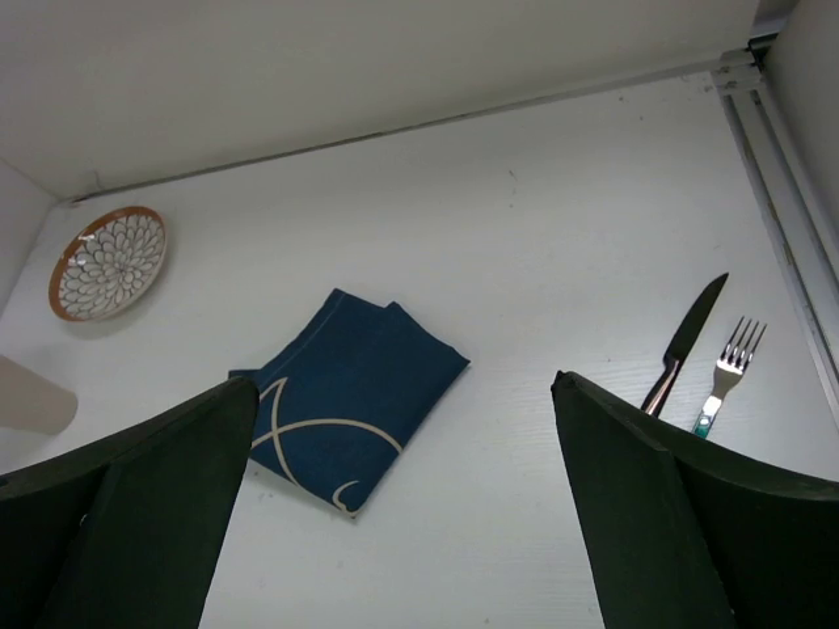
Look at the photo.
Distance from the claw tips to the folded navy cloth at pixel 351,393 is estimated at 415 mm.
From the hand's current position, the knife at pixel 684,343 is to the right.
